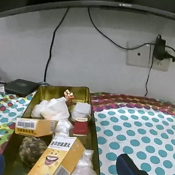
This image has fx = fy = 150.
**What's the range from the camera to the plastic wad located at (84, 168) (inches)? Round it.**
8 inches.

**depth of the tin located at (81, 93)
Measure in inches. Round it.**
19 inches.

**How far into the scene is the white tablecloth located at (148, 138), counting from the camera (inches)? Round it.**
13 inches.

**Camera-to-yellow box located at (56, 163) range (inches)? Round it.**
7 inches.

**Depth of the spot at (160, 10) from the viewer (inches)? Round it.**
14 inches.

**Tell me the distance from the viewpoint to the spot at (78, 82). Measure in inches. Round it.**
23 inches.

